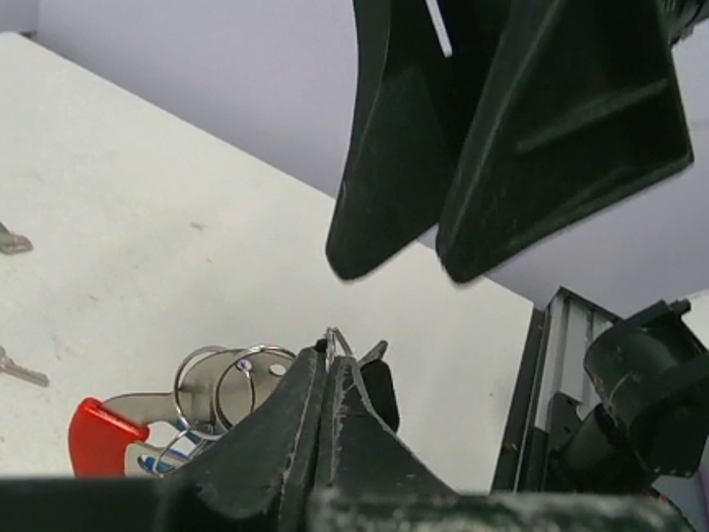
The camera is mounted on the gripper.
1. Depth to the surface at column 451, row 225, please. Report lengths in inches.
6.2
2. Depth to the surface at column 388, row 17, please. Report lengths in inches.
8.1
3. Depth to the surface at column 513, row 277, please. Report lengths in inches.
29.8
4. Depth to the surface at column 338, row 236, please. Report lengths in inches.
7.6
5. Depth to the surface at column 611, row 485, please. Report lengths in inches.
17.5
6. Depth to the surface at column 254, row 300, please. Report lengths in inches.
20.7
